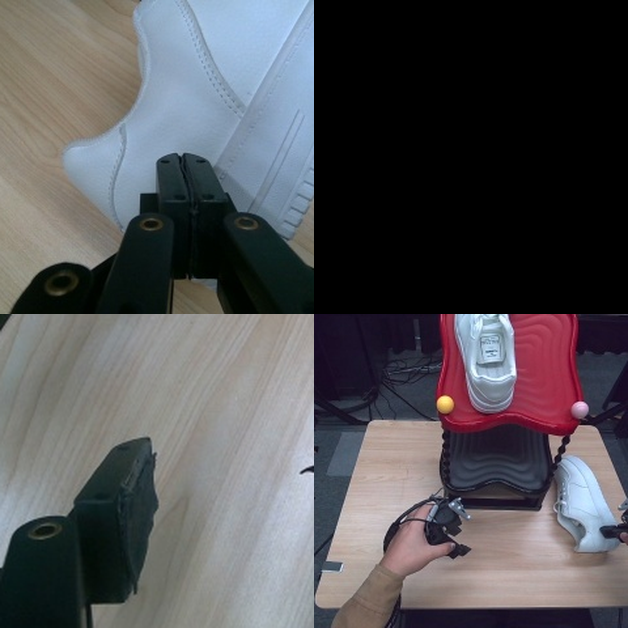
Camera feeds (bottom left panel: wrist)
Query: So how far away from us is point (110, 500) in this picture? Measure in cm.
Result: 8.0 centimetres.
Query: Camera-to-point (241, 408) range? Measure in cm.
Result: 19.2 centimetres.
Query: Can you measure point (72, 463) to point (284, 590)? Measure in cm.
Result: 12.5 centimetres.
Query: Please estimate how far point (241, 408) lies from point (29, 343). Measure in cm.
Result: 11.6 centimetres.
Query: how far away is point (284, 590) from the camera in this shot
Measure in cm.
Result: 17.6 centimetres.
Query: How far is point (92, 368) from where the picture was taken? Measure in cm.
Result: 19.8 centimetres.
Query: please estimate depth for point (186, 358)
Measure in cm.
Result: 19.7 centimetres.
Query: Point (29, 343) is how far from the camera? Measure in cm.
Result: 20.1 centimetres.
